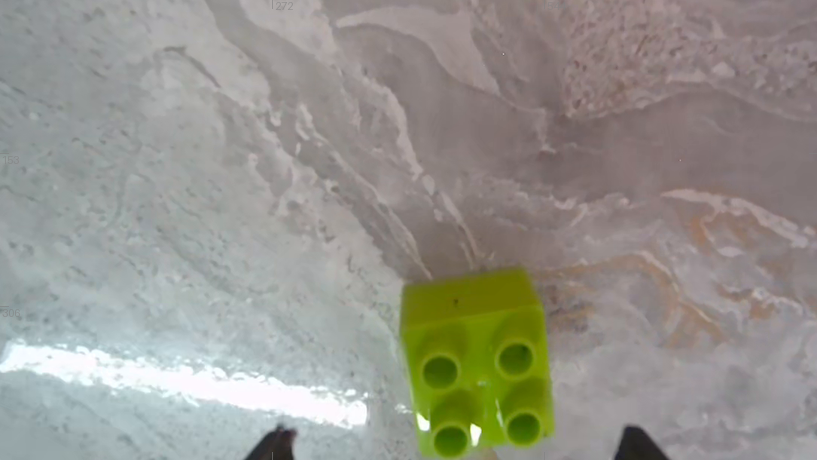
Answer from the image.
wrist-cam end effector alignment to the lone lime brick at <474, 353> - right: 0.2 in; up: 0.2 in
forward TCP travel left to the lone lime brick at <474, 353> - 0.8 in
